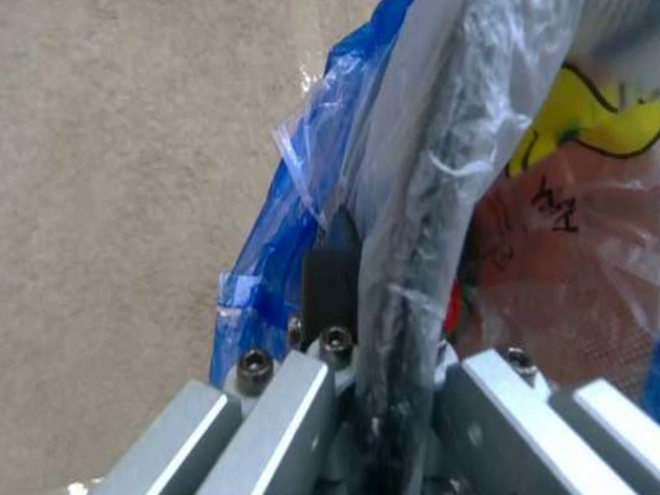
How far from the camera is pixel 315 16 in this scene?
22.79 inches

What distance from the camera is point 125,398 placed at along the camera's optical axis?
14.47 inches

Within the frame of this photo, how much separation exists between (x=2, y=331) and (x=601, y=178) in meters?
0.45

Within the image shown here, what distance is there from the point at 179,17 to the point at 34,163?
0.717 ft

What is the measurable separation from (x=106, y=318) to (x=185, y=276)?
79mm

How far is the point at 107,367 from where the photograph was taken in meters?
0.37

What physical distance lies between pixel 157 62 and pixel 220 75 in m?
0.07

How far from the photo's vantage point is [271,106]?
0.51 meters

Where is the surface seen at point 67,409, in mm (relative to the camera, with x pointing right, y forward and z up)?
(-231, 351, -107)

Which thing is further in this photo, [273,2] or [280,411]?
[273,2]

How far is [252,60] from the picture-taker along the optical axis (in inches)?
20.57

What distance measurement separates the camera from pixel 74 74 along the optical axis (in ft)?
1.45

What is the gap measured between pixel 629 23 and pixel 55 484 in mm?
438

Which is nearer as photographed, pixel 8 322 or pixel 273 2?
pixel 8 322

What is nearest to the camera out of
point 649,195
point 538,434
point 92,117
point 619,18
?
point 538,434

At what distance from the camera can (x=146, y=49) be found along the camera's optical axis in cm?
47.8

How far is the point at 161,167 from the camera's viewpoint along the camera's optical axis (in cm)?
44.2

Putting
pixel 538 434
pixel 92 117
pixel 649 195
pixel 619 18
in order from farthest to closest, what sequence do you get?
pixel 92 117, pixel 649 195, pixel 619 18, pixel 538 434

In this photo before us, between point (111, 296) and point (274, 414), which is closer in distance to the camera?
point (274, 414)

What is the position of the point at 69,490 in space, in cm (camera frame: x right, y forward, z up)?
(-21.9, 33.5, -15.3)

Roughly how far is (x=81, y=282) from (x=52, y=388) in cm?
7.6

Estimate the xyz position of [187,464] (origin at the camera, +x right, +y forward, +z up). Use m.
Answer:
(-0.025, 0.072, -0.029)

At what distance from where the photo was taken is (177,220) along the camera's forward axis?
43.0 cm
